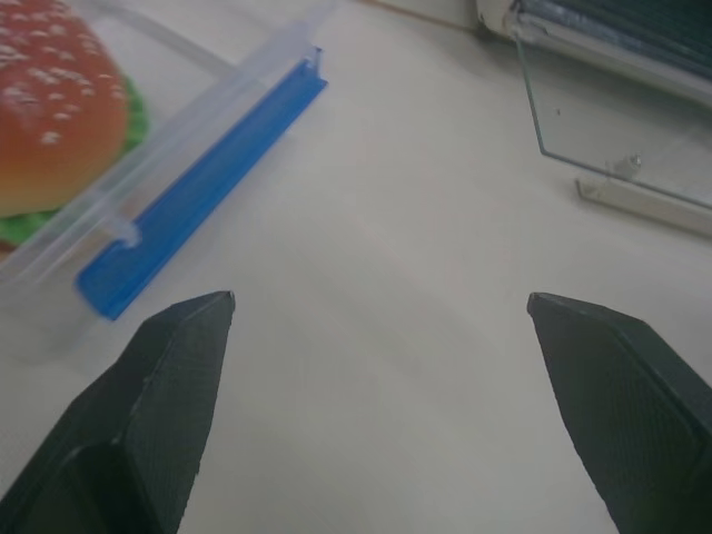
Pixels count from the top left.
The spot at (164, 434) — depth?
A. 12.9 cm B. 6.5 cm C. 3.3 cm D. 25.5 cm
B
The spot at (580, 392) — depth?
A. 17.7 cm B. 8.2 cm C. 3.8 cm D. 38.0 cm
B
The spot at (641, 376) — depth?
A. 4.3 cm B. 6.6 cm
B
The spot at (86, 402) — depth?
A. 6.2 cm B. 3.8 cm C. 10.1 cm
A
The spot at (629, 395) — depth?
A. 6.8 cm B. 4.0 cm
A
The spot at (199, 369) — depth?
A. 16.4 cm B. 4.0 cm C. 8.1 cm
C
